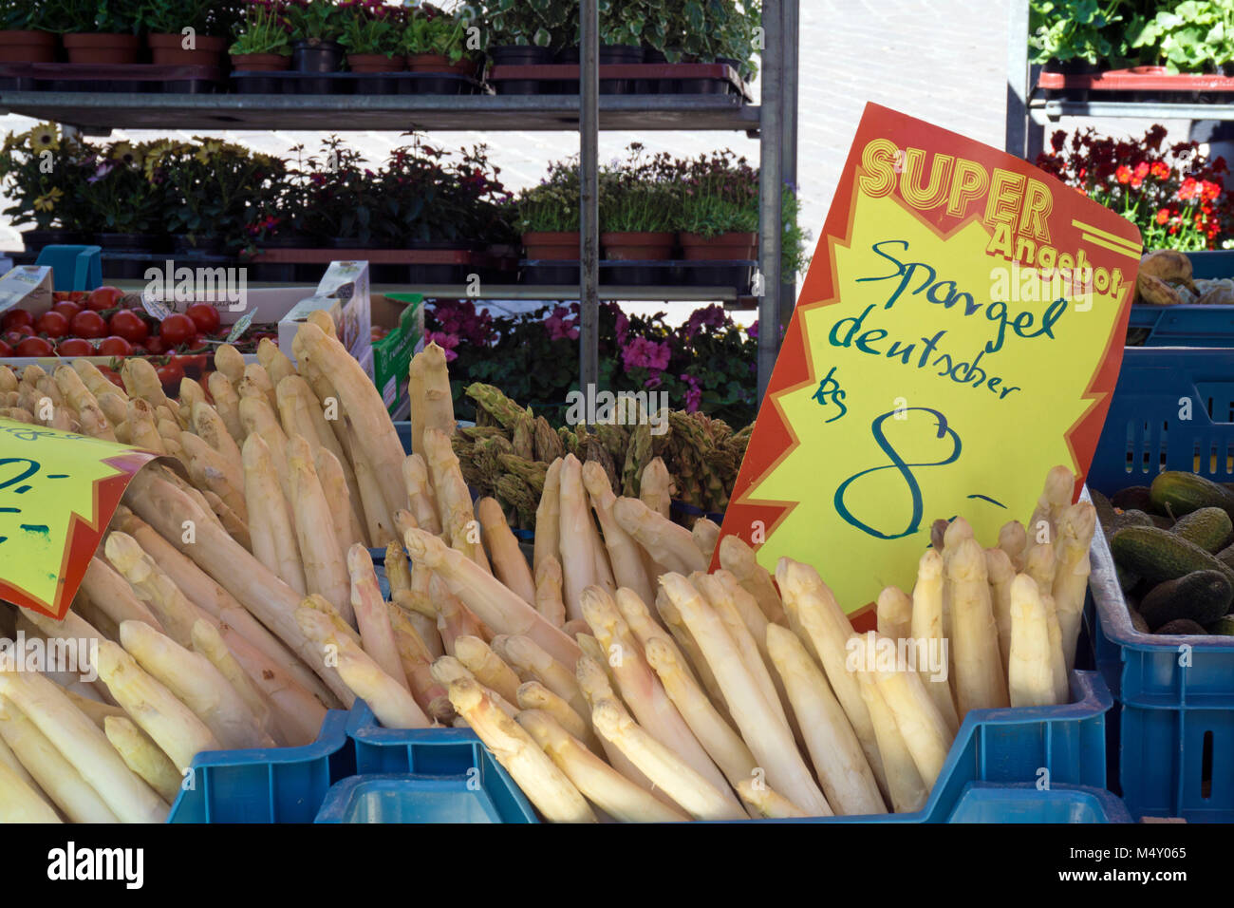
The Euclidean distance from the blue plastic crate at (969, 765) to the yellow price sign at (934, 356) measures 26.6 cm.
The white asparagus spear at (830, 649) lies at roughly 95.3 cm from the camera.
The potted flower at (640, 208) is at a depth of 304.8 cm.
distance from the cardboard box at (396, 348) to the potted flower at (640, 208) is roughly 130.1 cm
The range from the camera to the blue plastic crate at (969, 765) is 93.3 cm.
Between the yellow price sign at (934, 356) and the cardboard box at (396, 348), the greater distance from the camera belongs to the cardboard box.
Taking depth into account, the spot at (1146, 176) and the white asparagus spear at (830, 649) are 234.8 cm apart.
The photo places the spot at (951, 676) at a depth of 98.2 cm.
